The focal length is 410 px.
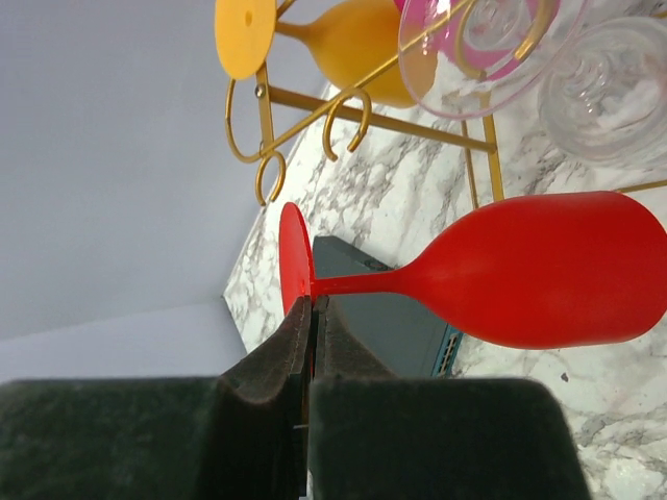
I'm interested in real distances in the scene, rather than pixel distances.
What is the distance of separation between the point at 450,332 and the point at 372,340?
0.456ft

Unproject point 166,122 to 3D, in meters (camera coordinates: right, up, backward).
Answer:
(-0.269, 0.206, -0.641)

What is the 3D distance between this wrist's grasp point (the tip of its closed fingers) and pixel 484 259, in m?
0.075

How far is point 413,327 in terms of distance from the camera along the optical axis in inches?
21.86

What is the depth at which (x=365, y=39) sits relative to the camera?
11.58 inches

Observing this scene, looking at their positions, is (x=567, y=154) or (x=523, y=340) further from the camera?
(x=567, y=154)

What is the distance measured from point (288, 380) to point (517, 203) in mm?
156

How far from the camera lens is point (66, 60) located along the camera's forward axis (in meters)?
0.505

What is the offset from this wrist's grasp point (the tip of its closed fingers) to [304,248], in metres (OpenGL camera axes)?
(-0.006, 0.021, -0.003)

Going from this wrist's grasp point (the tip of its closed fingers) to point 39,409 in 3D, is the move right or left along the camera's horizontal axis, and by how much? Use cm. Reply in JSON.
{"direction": "left", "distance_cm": 1.8}

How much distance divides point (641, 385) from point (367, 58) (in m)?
0.402

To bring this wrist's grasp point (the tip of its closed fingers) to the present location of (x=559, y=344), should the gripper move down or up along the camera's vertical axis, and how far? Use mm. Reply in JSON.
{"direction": "down", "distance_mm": 22}

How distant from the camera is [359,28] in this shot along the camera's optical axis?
29.2 centimetres

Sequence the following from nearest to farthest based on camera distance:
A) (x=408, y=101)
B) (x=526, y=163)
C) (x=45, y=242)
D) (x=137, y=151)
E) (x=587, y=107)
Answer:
(x=408, y=101) → (x=587, y=107) → (x=526, y=163) → (x=137, y=151) → (x=45, y=242)

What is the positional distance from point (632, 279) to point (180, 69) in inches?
23.84

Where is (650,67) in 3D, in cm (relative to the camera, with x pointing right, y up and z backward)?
(28.7, 17.0, -36.9)

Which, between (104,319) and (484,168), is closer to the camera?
(484,168)

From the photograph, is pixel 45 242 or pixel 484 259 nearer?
pixel 484 259

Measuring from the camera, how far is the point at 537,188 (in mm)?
456

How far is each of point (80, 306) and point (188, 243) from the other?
274 millimetres

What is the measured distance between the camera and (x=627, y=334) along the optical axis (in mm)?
189

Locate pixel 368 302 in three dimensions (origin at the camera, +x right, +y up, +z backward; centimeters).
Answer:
(4.8, -7.5, -61.7)

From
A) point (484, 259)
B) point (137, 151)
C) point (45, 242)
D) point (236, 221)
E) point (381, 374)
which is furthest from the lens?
point (236, 221)

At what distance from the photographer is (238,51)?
26.6 centimetres

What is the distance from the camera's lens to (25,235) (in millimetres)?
680

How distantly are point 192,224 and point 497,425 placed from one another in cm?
89.2

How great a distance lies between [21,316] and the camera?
822 millimetres
